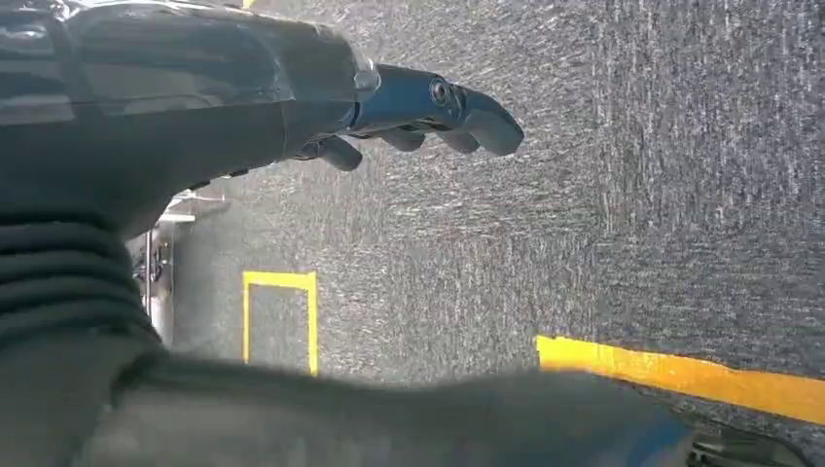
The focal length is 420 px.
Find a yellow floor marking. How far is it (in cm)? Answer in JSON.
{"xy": [774, 393], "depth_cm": 41.2}
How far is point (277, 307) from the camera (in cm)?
123.9
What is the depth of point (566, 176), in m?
0.590
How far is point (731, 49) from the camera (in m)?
0.455
